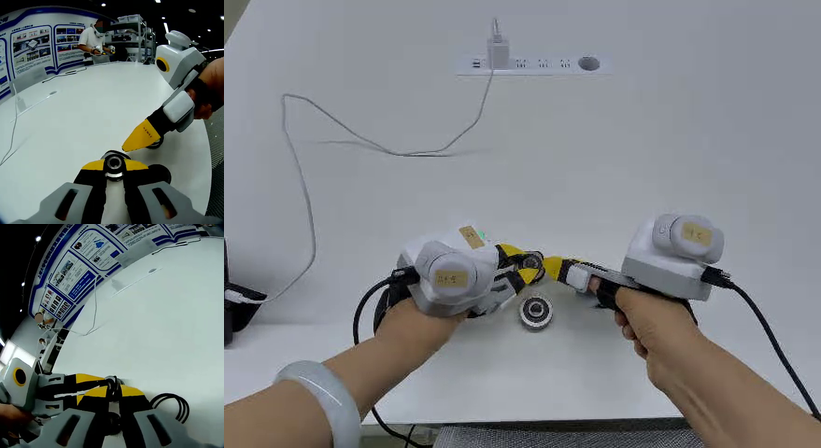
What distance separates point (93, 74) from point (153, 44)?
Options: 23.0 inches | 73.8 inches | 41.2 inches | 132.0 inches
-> 132.0 inches
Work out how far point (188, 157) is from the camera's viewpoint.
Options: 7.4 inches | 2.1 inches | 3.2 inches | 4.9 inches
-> 4.9 inches
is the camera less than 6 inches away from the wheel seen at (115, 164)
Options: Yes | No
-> Yes
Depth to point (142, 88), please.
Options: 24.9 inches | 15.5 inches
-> 15.5 inches
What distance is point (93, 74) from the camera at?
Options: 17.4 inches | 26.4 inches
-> 26.4 inches
